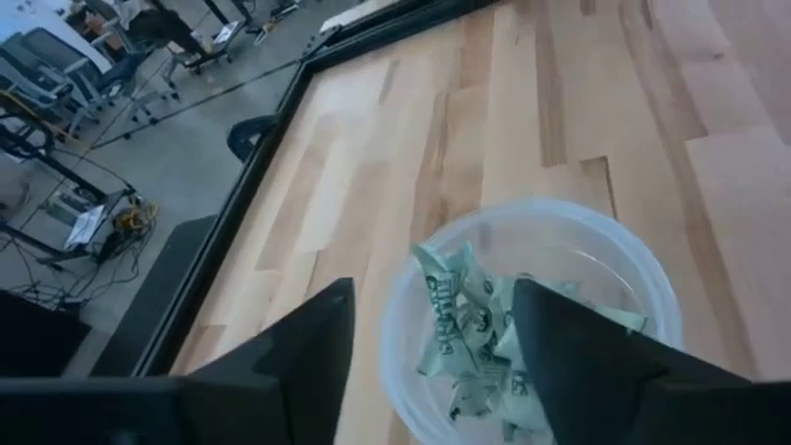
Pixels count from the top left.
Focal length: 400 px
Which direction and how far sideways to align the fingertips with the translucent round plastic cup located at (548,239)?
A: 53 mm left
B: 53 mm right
B

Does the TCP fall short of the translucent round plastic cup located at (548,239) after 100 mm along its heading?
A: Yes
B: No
B

